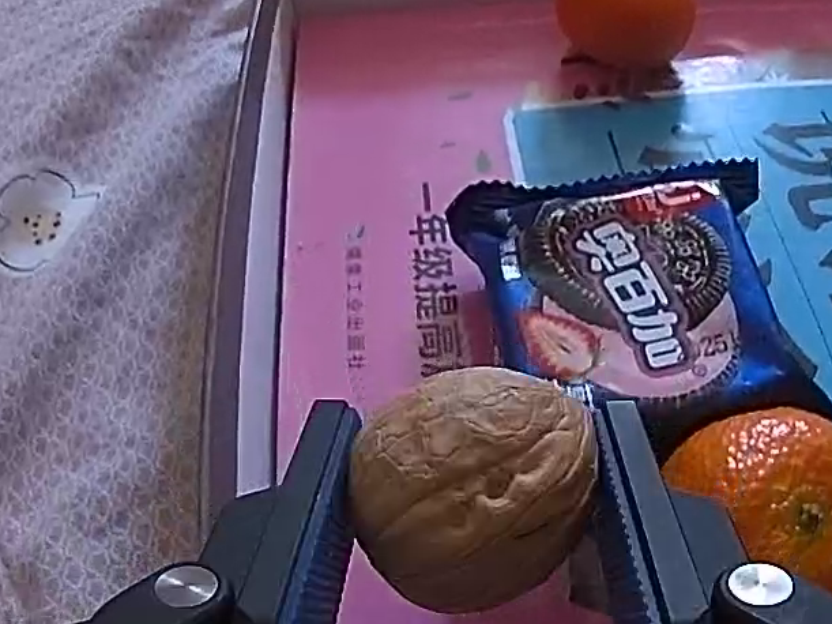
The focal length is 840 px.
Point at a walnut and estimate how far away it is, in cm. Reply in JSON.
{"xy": [469, 470], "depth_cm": 9.6}
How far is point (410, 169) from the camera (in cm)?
20.8
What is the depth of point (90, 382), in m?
0.17
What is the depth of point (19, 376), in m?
0.16
